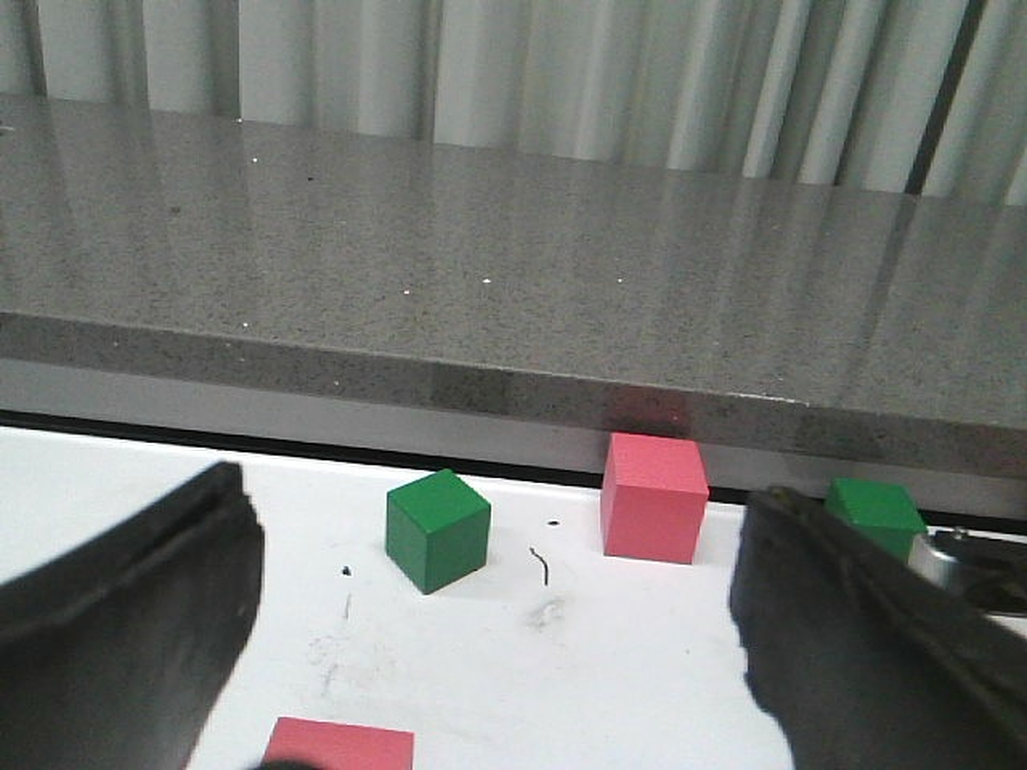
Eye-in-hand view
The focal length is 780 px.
1. From this photo, how wide is the green cube near 437,528 (inches)? Format: JSON
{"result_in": 3.0}
2. How distant is the green cube near 437,528 from the red block near 339,745 (inches)? Format: JSON
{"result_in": 6.1}
3. Between the red block near 339,745 and the red cube near 655,494, which is at greater depth? Format: JSON
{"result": "red cube"}
